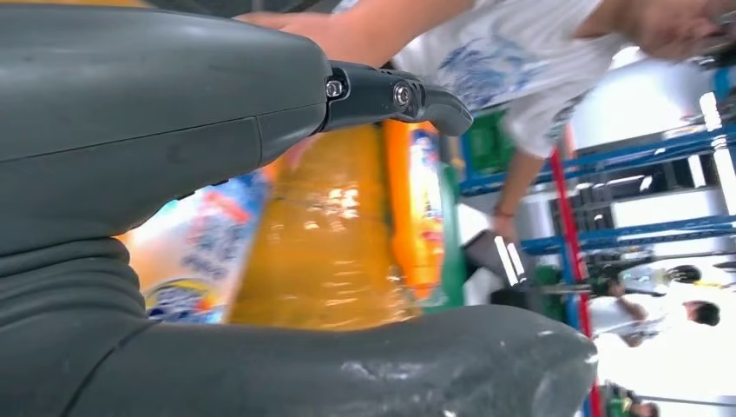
What distance separates the surface at 253,315 from the camera?
Answer: 0.330m
